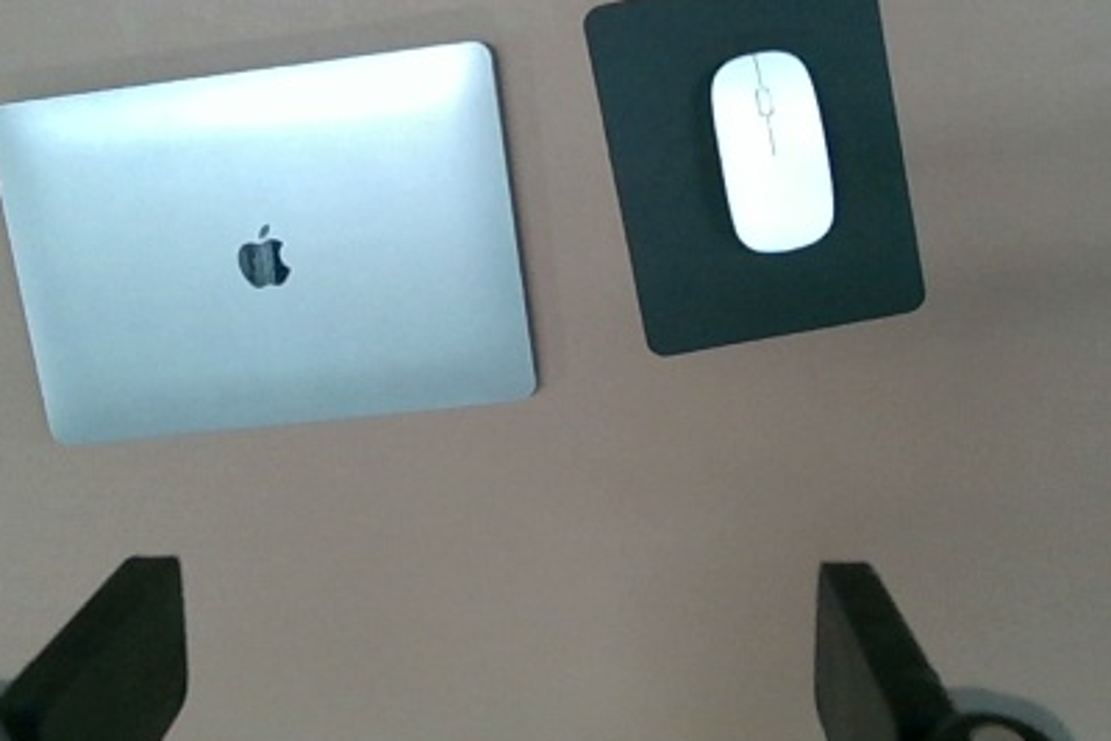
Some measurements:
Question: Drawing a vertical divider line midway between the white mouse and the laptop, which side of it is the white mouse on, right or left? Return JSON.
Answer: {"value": "right"}

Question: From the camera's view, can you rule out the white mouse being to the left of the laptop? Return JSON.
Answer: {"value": "yes"}

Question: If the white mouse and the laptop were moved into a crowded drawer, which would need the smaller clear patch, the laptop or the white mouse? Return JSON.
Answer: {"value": "the white mouse"}

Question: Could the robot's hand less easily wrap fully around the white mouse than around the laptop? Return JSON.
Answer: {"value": "no"}

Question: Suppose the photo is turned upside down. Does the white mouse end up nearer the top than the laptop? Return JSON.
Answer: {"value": "no"}

